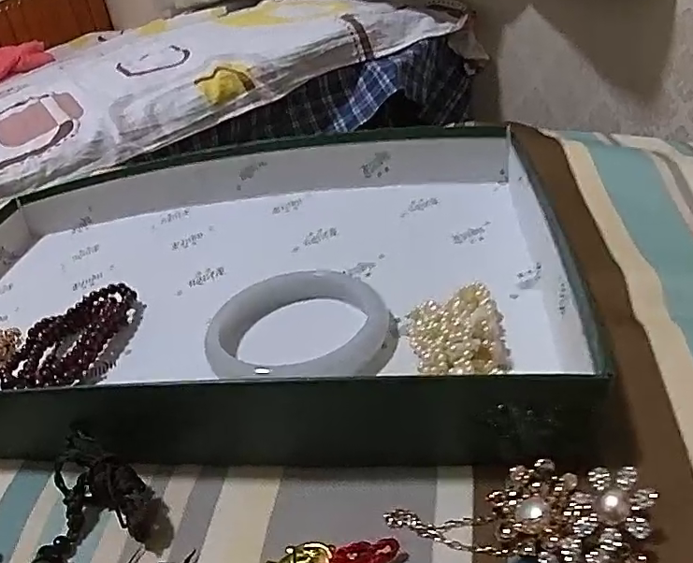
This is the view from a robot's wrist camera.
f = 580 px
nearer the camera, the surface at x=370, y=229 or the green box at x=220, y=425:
The green box at x=220, y=425.
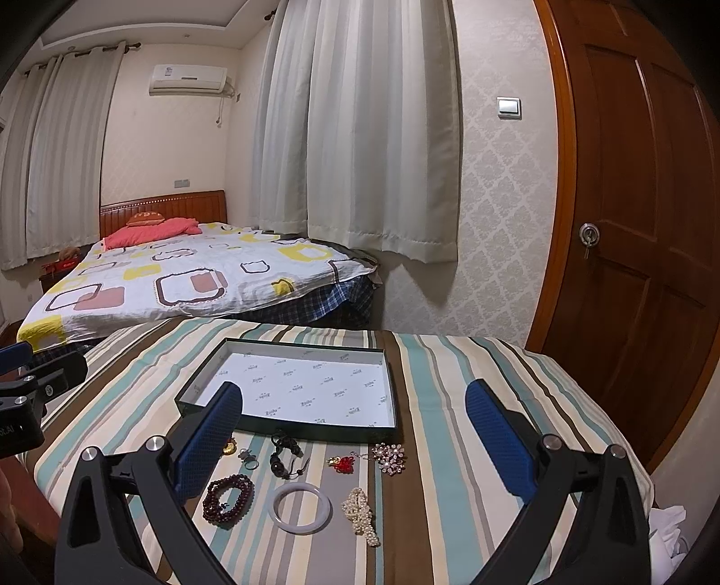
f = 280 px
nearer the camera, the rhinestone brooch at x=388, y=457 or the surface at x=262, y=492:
The surface at x=262, y=492.
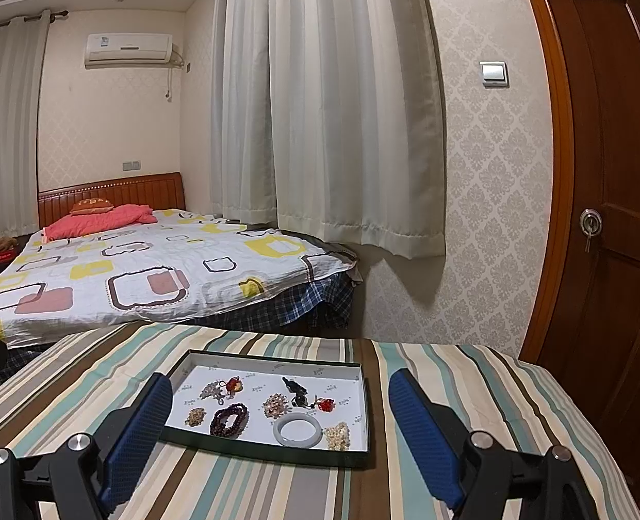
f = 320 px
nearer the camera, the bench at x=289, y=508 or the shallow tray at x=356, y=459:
The bench.
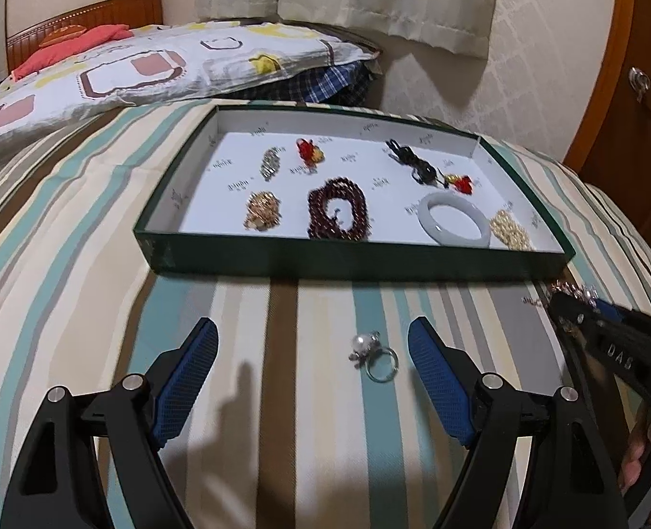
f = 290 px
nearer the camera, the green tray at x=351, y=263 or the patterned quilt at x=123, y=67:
The green tray.
